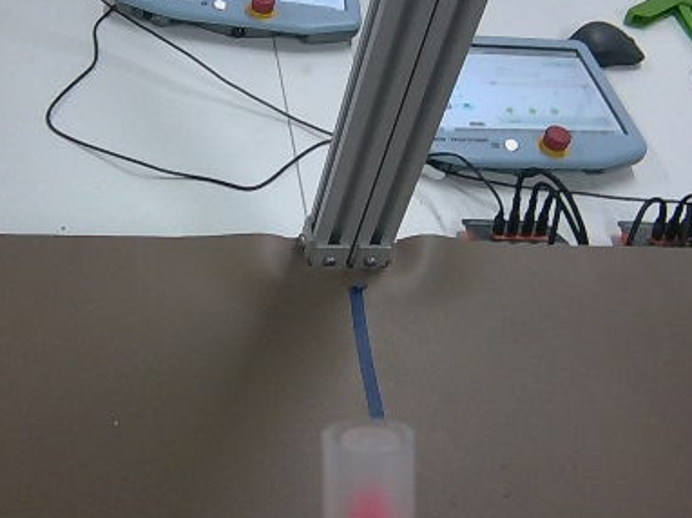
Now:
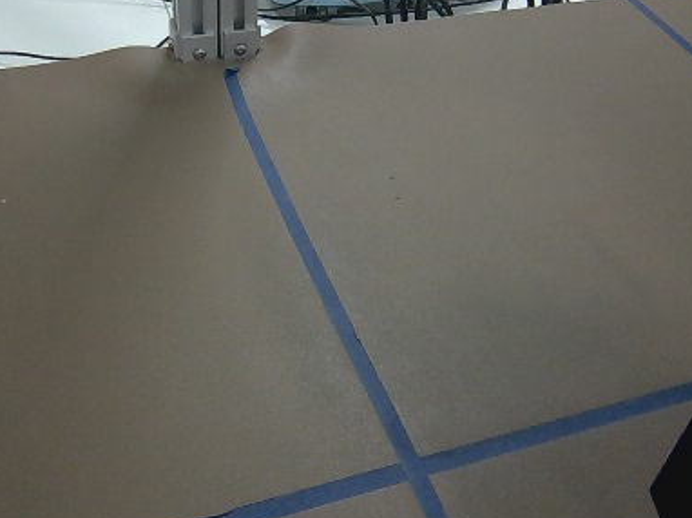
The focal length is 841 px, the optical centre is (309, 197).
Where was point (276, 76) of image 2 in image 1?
[401, 299]
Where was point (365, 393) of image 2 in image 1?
out of view
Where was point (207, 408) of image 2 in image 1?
out of view
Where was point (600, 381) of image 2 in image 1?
out of view
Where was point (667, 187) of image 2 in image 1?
out of view
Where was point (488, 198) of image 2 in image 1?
[597, 514]
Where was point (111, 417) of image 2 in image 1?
out of view
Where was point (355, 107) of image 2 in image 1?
[476, 358]
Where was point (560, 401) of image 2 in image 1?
out of view
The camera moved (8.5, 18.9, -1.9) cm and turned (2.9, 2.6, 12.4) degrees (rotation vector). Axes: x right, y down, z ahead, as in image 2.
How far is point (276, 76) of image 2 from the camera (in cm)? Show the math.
Same point in image 1: (401, 299)
Lens distortion: small
Without the rotation = (401, 299) rotated by (-2.9, -2.6, -12.4) degrees = (388, 323)
Shift in y = 323 - 76 = 247 px
Pixels from centre = 323 - 197 = 126 px
Depth = (focal length * move down - pixels from centre * move ahead) / shift = (841 * 18.9 - 126 * (-1.9)) / 247 = (15894.9 - (-239.4)) / 247 = 16134.3 / 247 = 65.3 cm
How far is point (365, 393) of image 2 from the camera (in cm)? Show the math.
Same point in image 1: out of view, so can't triangulate
Estimated depth ≈ 43.6 cm
